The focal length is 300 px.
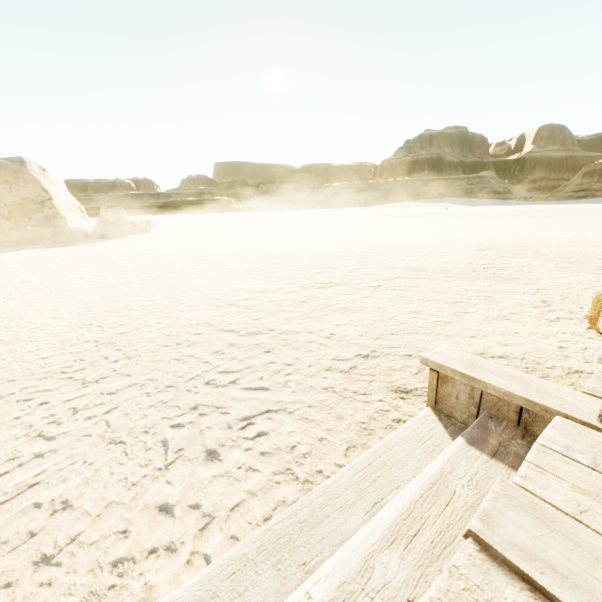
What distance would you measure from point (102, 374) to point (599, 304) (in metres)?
4.36

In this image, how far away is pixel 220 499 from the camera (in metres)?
1.34

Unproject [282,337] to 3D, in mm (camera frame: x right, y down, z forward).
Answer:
(-183, 360, 2996)

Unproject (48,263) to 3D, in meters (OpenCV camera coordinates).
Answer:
(-6.83, -1.00, 8.14)

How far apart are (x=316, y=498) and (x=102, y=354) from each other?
2.50 meters

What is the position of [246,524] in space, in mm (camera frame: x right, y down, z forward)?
(-221, 913, 1230)

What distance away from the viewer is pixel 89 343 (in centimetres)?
301

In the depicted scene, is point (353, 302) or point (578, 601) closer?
point (578, 601)

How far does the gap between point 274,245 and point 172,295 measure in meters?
5.97

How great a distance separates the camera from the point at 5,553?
1.16m

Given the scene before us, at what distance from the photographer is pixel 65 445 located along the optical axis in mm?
1688

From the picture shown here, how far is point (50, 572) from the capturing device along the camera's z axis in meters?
1.09

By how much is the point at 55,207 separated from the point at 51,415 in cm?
1636

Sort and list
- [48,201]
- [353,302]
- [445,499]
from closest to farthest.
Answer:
[445,499]
[353,302]
[48,201]

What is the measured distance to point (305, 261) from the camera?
7164 mm

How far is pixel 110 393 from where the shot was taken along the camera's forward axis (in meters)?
2.16

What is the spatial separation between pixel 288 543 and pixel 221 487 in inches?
20.0

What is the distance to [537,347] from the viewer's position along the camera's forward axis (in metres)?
2.60

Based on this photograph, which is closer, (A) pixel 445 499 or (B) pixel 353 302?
(A) pixel 445 499

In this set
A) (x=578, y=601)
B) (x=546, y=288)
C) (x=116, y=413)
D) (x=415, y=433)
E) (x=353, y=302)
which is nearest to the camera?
(x=578, y=601)

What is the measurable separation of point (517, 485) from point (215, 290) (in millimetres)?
4496

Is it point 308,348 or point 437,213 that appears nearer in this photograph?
point 308,348

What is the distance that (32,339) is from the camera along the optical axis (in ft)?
10.4
